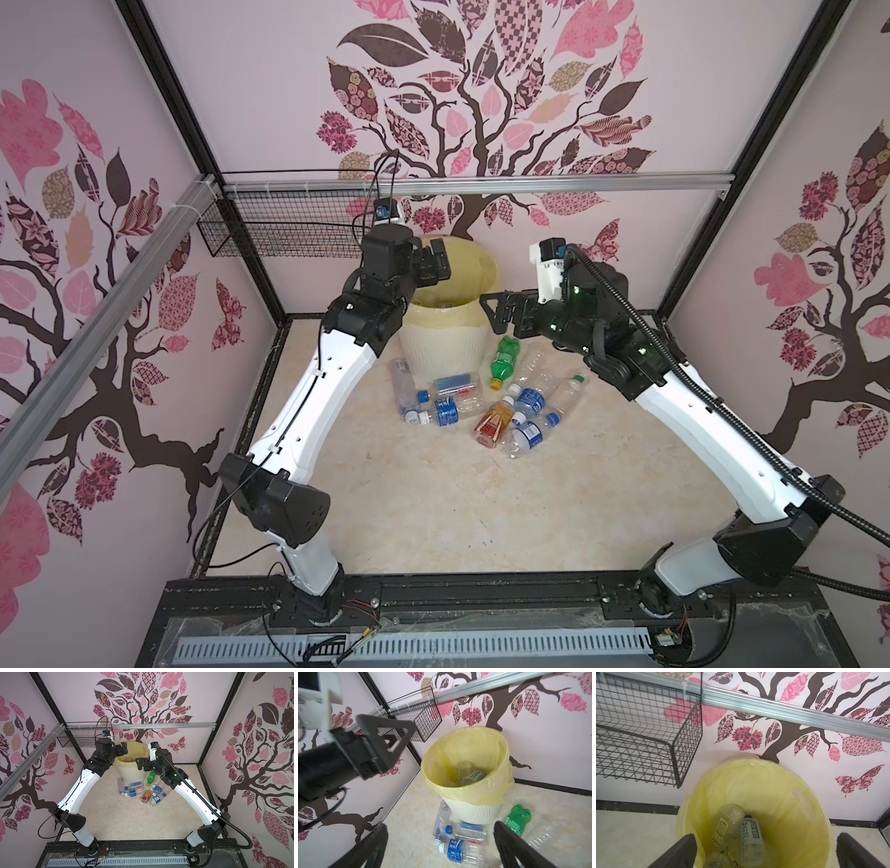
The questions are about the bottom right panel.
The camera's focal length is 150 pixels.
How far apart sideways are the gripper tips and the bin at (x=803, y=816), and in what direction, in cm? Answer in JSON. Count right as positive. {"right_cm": 9.5}
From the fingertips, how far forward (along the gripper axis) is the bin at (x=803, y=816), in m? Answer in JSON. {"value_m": 0.199}
